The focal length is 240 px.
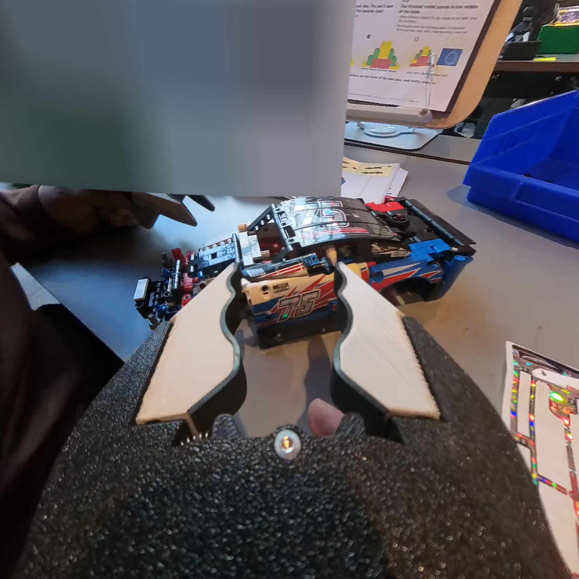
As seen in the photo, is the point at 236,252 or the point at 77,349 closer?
the point at 236,252

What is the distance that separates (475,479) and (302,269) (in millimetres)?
131

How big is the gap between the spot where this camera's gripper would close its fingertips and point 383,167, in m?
0.396

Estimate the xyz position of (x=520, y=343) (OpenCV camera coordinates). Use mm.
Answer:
(185, 43, 195)

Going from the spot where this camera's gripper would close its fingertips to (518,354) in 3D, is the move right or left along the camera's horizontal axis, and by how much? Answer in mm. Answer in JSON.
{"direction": "right", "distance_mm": 178}

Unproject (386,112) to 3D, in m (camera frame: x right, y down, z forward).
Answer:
(0.179, -0.328, 0.451)

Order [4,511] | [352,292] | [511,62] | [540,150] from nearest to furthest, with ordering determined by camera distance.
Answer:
[352,292] → [4,511] → [540,150] → [511,62]

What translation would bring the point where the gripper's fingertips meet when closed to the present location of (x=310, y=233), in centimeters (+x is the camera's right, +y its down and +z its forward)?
(1.6, -2.8, 2.9)

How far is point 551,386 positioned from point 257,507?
226 millimetres

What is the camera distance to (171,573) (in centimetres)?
3.6

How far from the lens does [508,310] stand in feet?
0.713

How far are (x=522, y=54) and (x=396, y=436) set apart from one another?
1905 millimetres

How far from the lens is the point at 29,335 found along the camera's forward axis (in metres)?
0.201

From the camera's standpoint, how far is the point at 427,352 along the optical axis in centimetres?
7.9

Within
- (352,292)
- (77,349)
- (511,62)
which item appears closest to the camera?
(352,292)

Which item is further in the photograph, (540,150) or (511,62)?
(511,62)

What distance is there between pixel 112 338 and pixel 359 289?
216 mm

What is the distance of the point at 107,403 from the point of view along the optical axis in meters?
0.063

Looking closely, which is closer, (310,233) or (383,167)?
(310,233)

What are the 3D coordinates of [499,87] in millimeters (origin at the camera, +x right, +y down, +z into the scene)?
(1096, -1057, 1268)

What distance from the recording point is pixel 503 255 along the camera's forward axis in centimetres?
27.0

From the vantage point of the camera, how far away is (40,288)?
0.281 meters

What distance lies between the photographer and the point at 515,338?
0.198 m

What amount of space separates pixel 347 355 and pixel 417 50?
595 mm

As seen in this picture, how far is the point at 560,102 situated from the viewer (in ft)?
1.202

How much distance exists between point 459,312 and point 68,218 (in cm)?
43.0

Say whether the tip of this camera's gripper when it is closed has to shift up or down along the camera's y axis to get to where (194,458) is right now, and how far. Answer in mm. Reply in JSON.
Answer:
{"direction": "down", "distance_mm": 48}
